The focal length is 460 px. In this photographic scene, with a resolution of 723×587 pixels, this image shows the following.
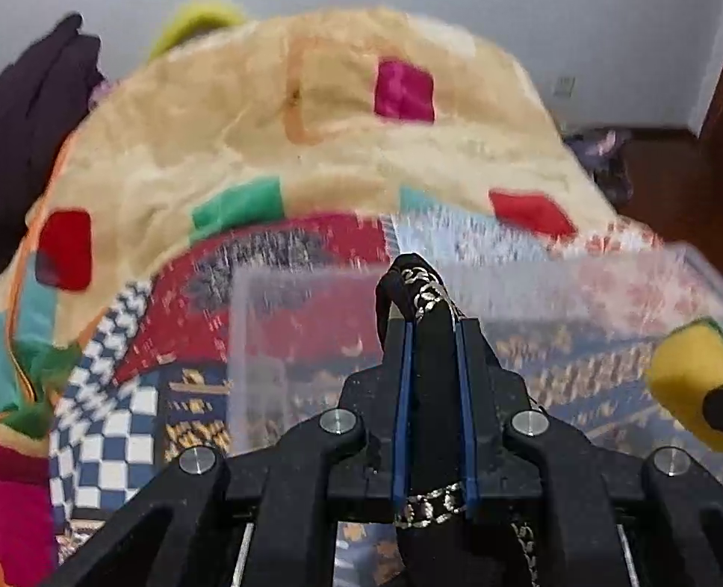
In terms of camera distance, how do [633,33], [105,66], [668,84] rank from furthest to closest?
[668,84], [633,33], [105,66]

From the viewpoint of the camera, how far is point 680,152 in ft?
5.613

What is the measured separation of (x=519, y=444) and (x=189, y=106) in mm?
566

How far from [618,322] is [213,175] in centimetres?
42.6

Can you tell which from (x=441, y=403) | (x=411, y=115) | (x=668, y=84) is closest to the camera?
(x=441, y=403)

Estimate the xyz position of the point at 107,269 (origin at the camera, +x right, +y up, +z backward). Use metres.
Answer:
(-0.275, 0.014, -0.442)

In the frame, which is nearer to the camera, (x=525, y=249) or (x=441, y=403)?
(x=441, y=403)

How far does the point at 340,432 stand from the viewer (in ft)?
0.267

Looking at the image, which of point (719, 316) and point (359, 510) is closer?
point (359, 510)

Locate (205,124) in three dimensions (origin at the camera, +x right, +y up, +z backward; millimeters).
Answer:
(-198, 198, -515)

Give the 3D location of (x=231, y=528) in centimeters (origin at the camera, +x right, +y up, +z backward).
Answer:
(-2.4, -4.2, -7.2)

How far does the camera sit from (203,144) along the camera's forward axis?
20.19 inches

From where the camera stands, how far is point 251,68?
51.6cm

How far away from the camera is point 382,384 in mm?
96

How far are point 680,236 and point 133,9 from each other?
1.923 meters

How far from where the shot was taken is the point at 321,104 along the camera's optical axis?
1.727 ft

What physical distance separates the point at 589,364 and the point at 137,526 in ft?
0.854

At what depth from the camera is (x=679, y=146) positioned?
174.1 cm

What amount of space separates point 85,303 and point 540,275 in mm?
434

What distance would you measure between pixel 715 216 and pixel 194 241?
6.006ft

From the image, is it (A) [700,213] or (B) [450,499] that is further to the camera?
(A) [700,213]

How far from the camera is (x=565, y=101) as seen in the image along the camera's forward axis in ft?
5.073

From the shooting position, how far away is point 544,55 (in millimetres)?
1385
